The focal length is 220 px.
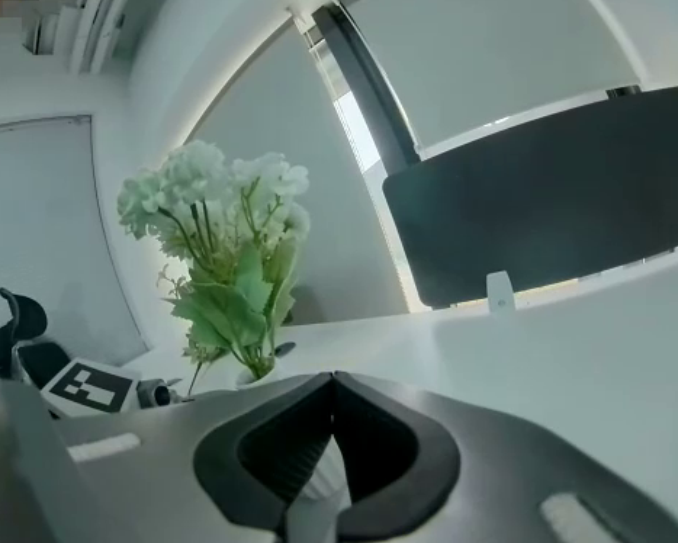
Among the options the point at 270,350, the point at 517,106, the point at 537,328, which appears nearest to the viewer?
the point at 270,350

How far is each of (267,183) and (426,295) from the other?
313mm

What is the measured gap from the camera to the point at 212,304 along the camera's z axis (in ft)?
0.42

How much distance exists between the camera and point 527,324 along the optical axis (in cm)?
23.4

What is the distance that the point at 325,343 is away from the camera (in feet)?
1.43

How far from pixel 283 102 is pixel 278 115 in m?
0.04

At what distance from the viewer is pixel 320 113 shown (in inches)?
20.87

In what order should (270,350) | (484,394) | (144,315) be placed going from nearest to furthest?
(270,350) < (484,394) < (144,315)

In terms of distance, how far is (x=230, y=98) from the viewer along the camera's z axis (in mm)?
657

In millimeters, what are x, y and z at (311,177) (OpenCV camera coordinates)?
(-81, -273, 605)

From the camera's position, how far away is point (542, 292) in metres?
0.26

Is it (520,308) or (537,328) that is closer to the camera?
(537,328)

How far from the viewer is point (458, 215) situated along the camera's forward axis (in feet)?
0.95

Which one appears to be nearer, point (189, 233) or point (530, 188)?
point (189, 233)

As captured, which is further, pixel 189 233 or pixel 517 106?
pixel 517 106

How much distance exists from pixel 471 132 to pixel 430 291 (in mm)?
408

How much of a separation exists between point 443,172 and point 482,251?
0.13m

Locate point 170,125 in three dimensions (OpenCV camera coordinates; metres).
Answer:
(-0.779, -0.668, 0.744)

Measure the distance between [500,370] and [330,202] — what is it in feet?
1.79

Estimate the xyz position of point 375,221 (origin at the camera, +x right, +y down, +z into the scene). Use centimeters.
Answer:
(9.5, -13.1, 55.9)

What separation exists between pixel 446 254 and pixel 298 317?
62.2 centimetres

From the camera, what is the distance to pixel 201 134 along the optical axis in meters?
0.80

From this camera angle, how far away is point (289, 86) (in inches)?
21.27
